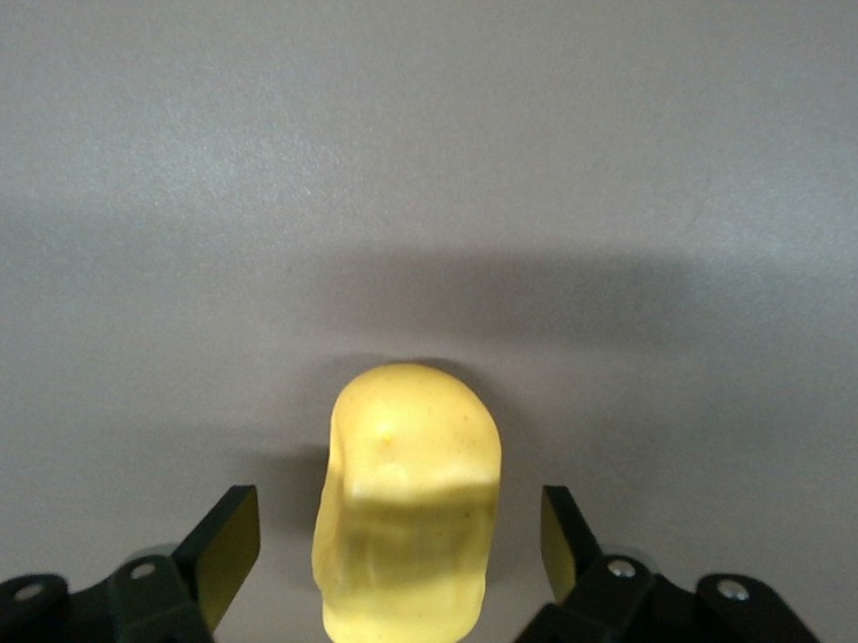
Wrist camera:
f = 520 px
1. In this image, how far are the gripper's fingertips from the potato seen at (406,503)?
2.9 cm
